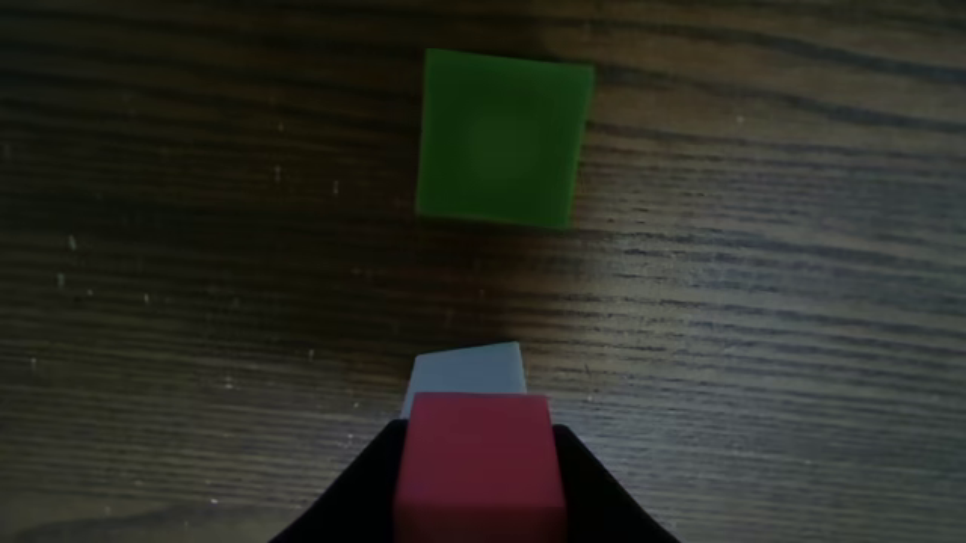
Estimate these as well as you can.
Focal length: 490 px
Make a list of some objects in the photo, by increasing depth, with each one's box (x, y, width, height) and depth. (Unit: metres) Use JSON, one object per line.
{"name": "green cube", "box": [417, 50, 176, 178], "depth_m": 0.076}
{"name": "light blue block", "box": [401, 342, 126, 76], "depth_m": 0.114}

